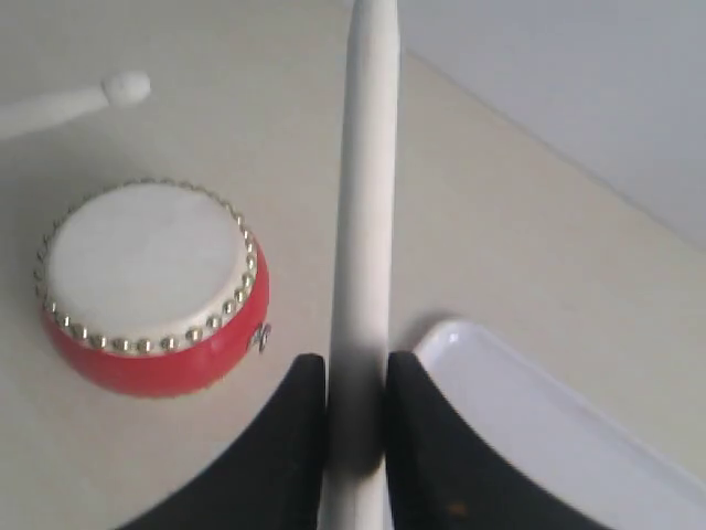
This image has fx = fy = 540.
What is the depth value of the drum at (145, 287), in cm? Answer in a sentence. Along the camera's viewing axis, the drum at (145, 287) is 31 cm out.
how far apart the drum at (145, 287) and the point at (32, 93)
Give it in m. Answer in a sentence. The distance separating the drum at (145, 287) and the point at (32, 93) is roughly 0.34 m.
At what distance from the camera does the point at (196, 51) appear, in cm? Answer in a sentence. The estimated depth of the point at (196, 51) from the camera is 61 cm.
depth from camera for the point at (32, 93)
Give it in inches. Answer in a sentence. The point at (32, 93) has a depth from the camera of 21 in.
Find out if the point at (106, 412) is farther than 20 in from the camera No
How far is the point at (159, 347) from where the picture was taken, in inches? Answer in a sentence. The point at (159, 347) has a depth from the camera of 12 in.
